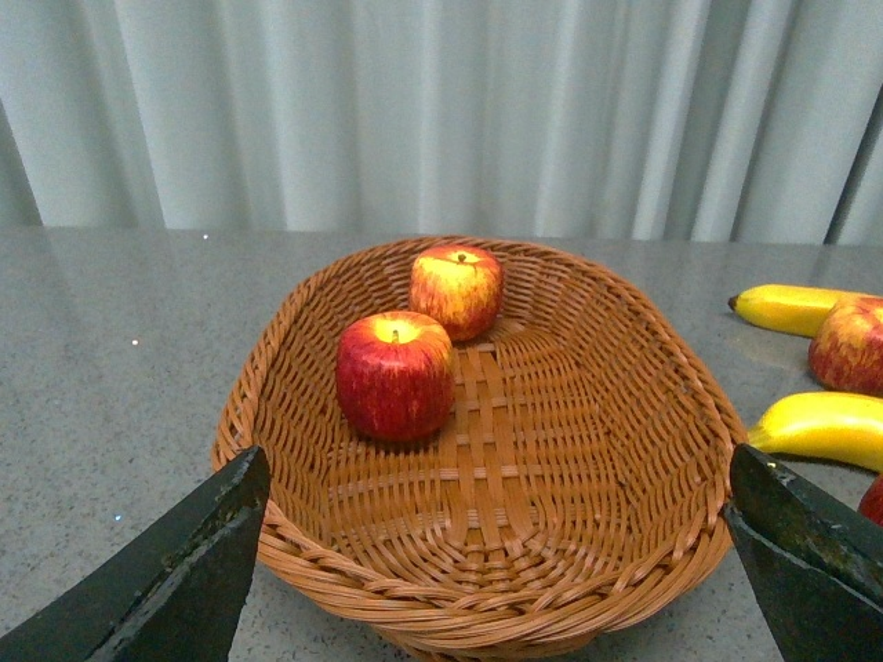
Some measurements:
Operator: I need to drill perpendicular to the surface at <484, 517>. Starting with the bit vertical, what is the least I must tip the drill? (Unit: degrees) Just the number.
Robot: 4
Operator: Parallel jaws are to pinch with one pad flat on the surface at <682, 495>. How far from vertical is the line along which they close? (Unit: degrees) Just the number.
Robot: 64
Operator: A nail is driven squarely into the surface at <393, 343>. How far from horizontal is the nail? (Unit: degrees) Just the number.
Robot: 85
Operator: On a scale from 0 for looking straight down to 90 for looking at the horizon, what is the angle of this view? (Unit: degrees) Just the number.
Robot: 61
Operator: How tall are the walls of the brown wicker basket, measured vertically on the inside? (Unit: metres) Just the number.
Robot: 0.060
